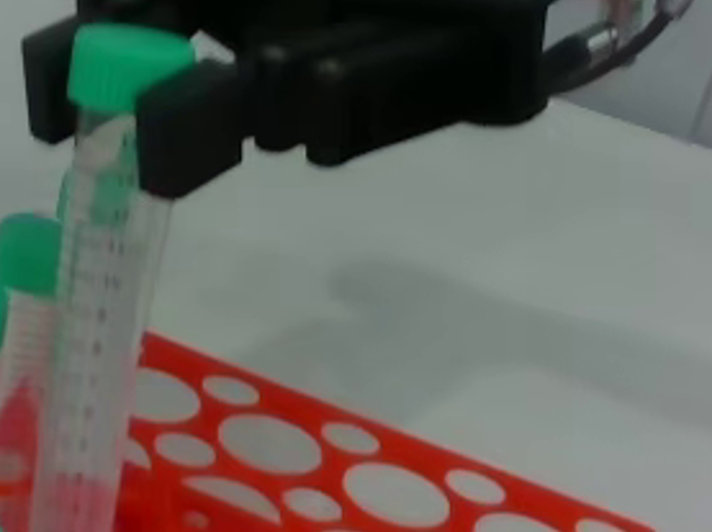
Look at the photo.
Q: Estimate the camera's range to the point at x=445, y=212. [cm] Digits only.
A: 72.5
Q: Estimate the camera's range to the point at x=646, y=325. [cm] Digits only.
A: 67.8
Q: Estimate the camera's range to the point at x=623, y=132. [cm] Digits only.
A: 88.8
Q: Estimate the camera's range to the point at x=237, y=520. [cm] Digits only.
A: 41.2
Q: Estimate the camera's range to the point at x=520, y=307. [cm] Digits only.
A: 66.0
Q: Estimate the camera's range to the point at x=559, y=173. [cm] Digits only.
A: 80.7
